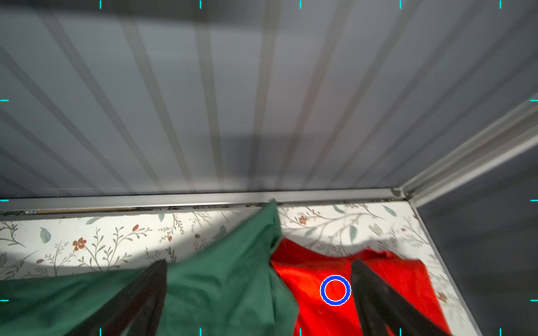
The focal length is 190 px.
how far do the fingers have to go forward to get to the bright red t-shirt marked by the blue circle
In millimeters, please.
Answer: 95
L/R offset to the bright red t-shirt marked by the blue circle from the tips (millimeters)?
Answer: 106 to the right
